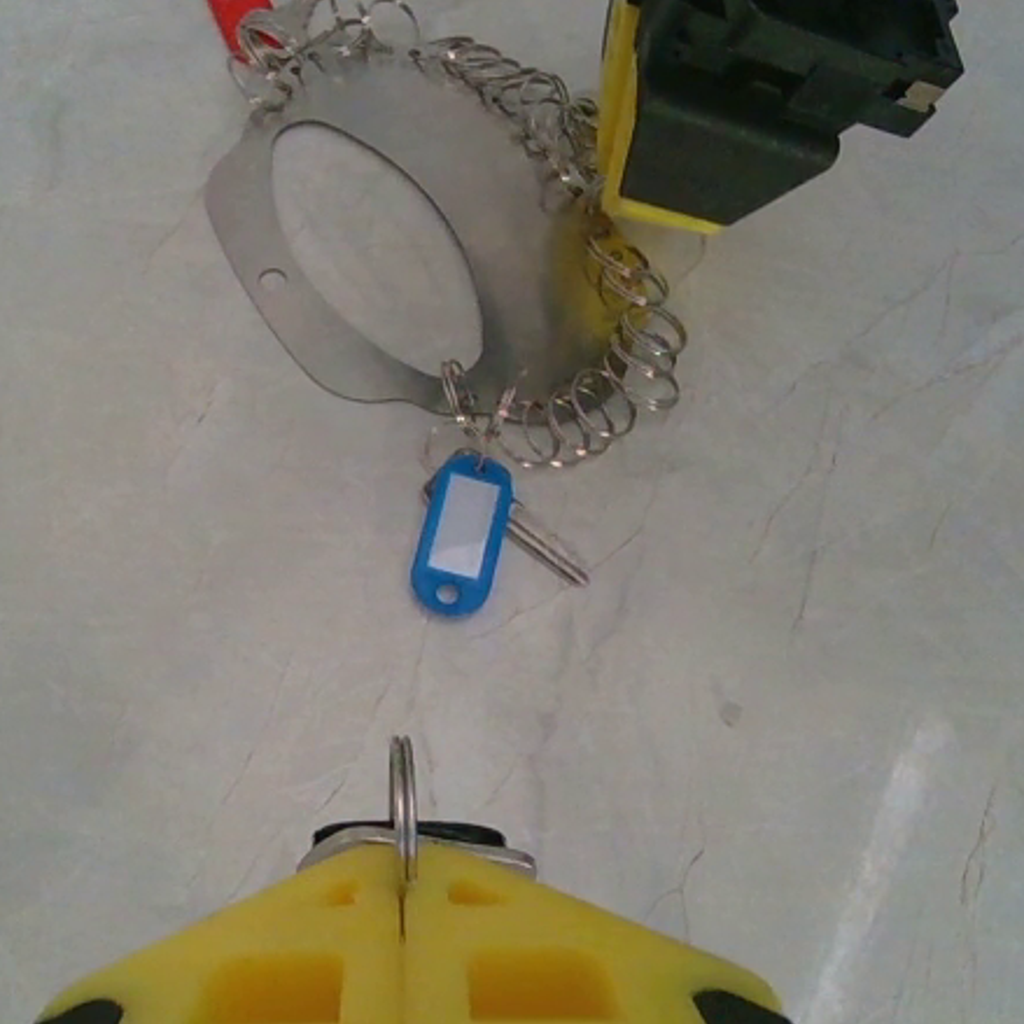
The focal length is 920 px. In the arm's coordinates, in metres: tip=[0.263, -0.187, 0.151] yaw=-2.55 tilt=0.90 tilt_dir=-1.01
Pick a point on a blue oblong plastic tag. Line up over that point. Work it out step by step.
Blue oblong plastic tag: at (467, 518)
Where the gripper would land: (373, 950)
Offset right in the picture ≈ 0.025 m
Offset up in the picture ≈ 0.109 m
Picture right, in the arm's axes = (cos(yaw), sin(yaw)) = (cos(-2.55), sin(-2.55)) = (-0.830, -0.558)
Picture up, in the arm's axes = (-sin(yaw), cos(yaw)) = (0.558, -0.830)
Move = offset right · picture right + offset up · picture up = 0.025 · (-0.830, -0.558) + 0.109 · (0.558, -0.830) = (0.040, -0.104) m
New position = tip + move = (0.263, -0.187) + (0.040, -0.104) = (0.303, -0.291) m
Length of the move = √(0.040² + (-0.104)²) = 0.111 m
Lined up to begin with (within 0.02 m)? 0.111 ≥ 0.02, so no
